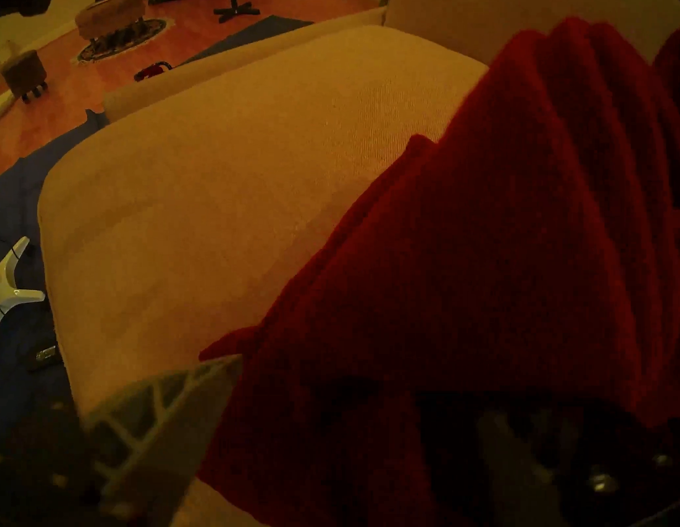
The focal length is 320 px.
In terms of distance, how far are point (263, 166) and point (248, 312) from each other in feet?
0.521

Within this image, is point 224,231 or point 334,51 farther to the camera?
point 334,51

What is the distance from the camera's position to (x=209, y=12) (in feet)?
8.669

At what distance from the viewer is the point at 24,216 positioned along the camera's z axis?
1.215m

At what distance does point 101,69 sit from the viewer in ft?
6.970

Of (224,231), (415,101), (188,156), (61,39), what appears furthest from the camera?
(61,39)

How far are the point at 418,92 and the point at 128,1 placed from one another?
3.343 meters

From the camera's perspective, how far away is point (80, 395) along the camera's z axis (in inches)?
8.72

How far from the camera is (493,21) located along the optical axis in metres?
0.459

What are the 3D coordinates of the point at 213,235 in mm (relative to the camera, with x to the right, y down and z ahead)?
(-109, -24, 271)

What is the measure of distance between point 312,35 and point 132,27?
10.116ft

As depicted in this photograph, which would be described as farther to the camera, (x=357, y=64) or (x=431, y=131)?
(x=357, y=64)

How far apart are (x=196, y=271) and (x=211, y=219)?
5.5 centimetres

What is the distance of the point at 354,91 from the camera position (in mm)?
397

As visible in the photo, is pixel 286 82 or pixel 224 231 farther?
pixel 286 82

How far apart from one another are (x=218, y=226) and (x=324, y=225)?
9.4 cm

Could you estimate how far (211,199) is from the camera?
0.295 m

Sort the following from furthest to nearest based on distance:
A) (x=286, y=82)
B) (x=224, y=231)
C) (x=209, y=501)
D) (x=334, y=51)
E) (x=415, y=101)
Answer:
(x=334, y=51) → (x=286, y=82) → (x=415, y=101) → (x=224, y=231) → (x=209, y=501)

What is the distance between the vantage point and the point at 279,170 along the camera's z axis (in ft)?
1.022

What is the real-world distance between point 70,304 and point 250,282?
0.586 feet

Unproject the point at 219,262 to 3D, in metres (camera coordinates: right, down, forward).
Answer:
(-0.098, -0.001, 0.255)

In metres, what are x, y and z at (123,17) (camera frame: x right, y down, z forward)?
(-1.859, -2.152, 2.266)

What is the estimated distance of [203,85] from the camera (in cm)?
45.2
